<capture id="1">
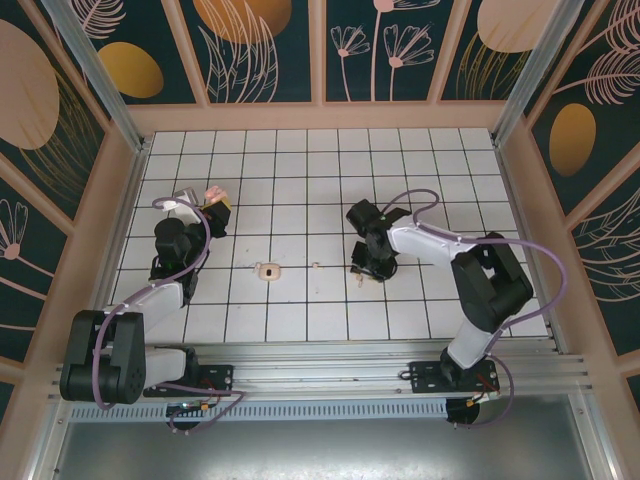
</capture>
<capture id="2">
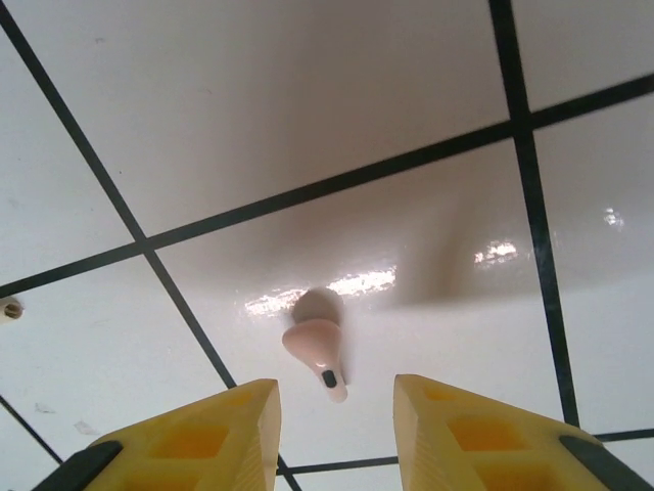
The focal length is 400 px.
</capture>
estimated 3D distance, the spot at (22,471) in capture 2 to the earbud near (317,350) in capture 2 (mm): 168
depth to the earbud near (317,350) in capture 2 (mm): 111
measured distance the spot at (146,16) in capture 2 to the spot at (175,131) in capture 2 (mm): 24
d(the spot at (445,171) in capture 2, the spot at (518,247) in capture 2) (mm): 26
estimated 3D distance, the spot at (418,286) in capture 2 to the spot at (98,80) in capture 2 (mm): 92
